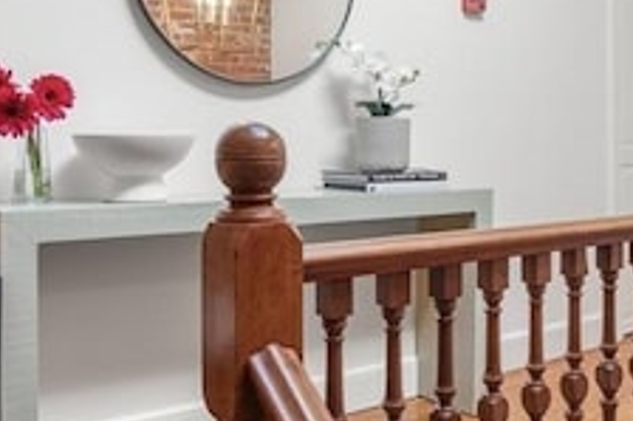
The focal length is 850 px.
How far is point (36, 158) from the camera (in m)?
2.193
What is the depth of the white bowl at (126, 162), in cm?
220.9
